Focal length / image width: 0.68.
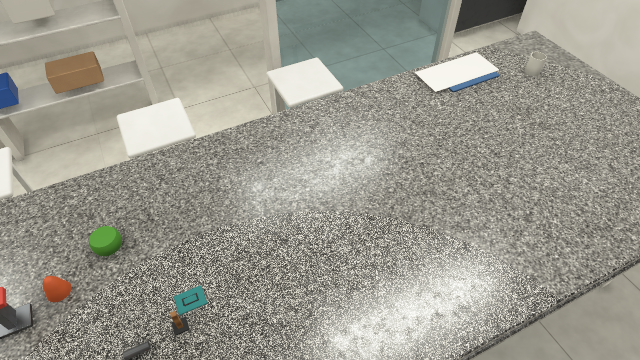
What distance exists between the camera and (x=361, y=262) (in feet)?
4.827

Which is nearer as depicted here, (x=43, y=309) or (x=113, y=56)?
(x=43, y=309)

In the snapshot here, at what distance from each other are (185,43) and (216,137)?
241.5 cm

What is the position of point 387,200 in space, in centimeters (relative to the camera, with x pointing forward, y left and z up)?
(164.3, -25.2, -7.7)

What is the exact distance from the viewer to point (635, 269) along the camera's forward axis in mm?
2409

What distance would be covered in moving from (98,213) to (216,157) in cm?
48.1

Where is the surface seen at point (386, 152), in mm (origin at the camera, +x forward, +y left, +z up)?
(1808, -273, 113)

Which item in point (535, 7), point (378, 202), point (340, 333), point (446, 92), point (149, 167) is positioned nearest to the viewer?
point (340, 333)

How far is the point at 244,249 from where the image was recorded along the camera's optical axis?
1508 millimetres

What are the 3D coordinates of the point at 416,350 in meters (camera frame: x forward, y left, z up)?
(1.279, -0.280, -0.495)

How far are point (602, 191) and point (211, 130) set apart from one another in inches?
95.18

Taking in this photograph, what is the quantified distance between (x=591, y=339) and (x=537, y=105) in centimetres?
118.3

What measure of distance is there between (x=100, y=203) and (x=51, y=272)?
29.6 centimetres

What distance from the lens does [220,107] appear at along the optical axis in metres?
3.337

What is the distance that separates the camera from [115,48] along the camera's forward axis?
12.719 ft

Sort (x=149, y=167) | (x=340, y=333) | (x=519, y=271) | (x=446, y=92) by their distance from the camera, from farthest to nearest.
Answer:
1. (x=446, y=92)
2. (x=149, y=167)
3. (x=519, y=271)
4. (x=340, y=333)

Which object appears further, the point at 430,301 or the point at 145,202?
the point at 145,202

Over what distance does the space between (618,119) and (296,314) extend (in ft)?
5.388

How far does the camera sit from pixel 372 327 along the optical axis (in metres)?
1.325

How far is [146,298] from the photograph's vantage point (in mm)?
1392

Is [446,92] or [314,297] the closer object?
[314,297]

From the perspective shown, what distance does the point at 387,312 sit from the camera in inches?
53.37

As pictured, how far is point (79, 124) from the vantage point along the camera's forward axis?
3.223m
